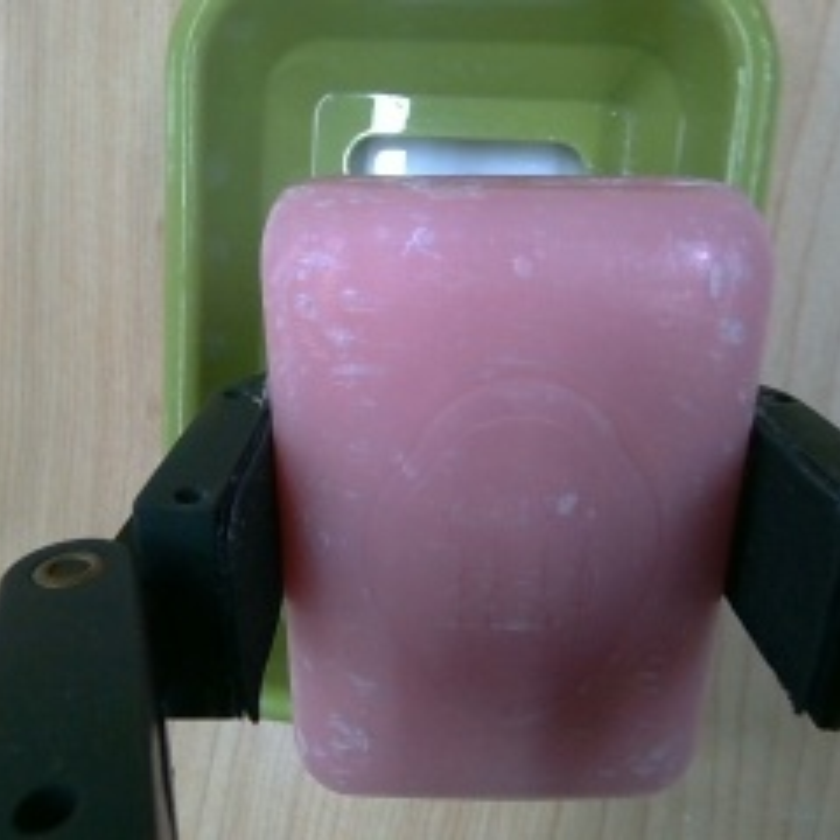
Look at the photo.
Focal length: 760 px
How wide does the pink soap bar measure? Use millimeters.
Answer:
43
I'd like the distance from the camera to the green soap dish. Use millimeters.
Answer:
145
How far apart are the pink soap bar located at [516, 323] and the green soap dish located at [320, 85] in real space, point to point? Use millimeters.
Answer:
101
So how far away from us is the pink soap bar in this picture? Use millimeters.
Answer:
65
